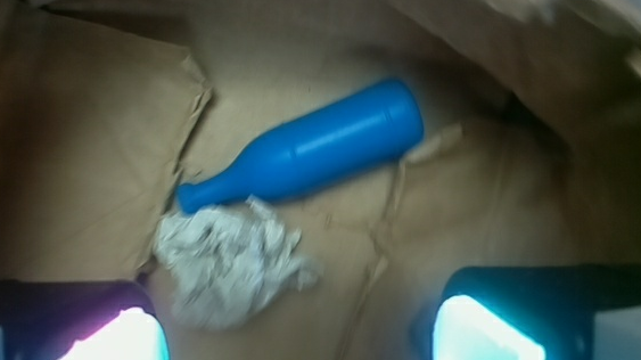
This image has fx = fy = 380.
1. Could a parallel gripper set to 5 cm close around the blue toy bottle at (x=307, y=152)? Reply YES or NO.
YES
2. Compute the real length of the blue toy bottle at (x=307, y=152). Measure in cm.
11.0 cm
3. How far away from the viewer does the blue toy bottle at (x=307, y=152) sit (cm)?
15.8 cm
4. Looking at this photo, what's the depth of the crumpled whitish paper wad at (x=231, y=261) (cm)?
15.3 cm
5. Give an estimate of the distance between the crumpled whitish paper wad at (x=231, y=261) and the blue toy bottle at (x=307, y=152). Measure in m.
0.055 m
